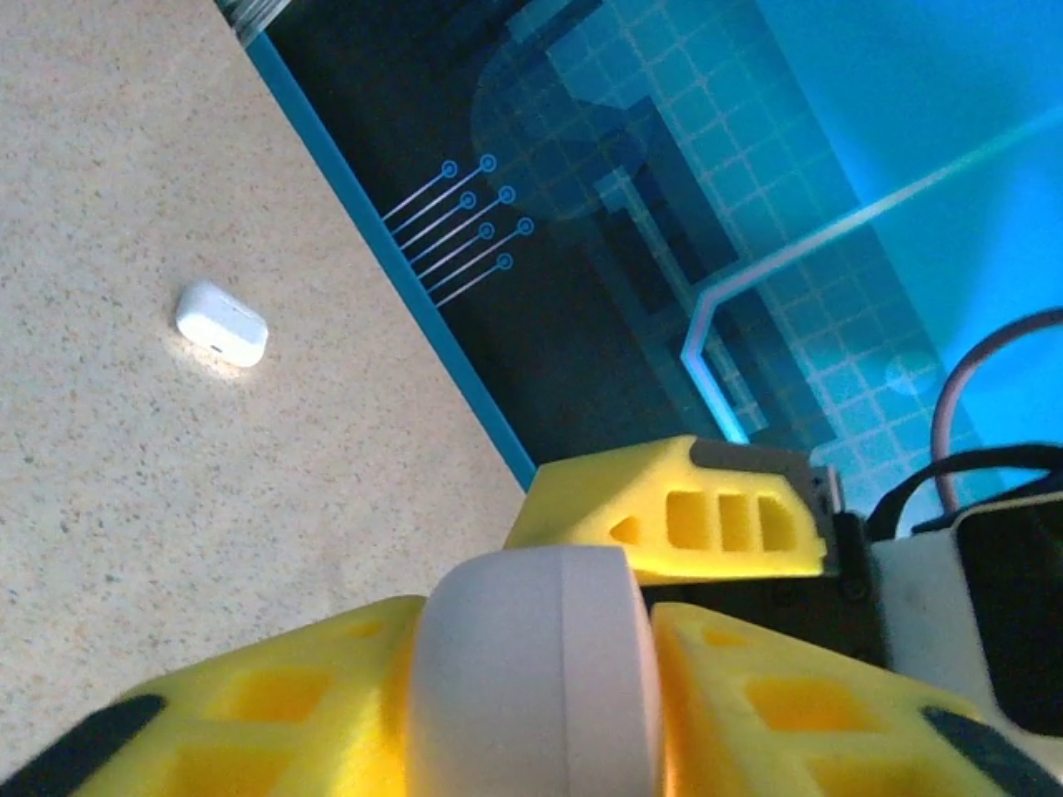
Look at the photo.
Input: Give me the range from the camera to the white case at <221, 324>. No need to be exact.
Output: 41 cm.
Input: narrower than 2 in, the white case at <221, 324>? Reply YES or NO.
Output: YES.
